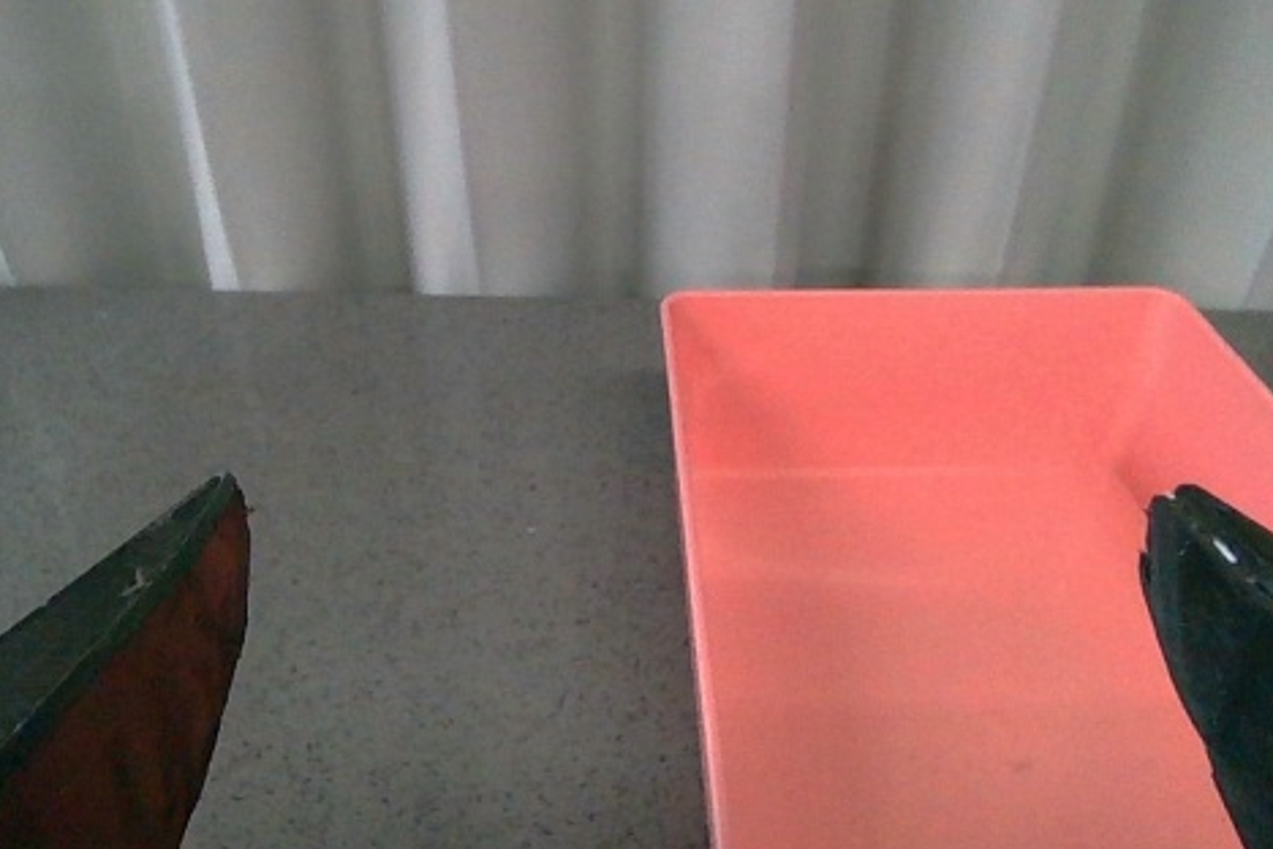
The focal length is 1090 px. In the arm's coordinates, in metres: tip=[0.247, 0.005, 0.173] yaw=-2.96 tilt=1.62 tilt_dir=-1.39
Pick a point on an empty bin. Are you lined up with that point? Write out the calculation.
Empty bin: at (945, 559)
Going straight down, the gripper lands: below the image
Error right in the image ≈ 0.144 m
Error up in the image ≈ 0.301 m
Image right, in the arm's axes = (cos(yaw), sin(yaw)) = (cos(-2.96), sin(-2.96)) = (-0.984, -0.181)
Image up, in the arm's axes = (-sin(yaw), cos(yaw)) = (0.181, -0.984)
Move = error right × image right + error up × image up = 0.144 × (-0.984, -0.181) + 0.301 × (0.181, -0.984) = (-0.087, -0.322) m
New position = tip + move = (0.247, 0.005) + (-0.087, -0.322) = (0.160, -0.317) m
Length of the move = √((-0.087)² + (-0.322)²) = 0.334 m
Lined up (within 0.02 m)? 0.334 ≥ 0.02, so no
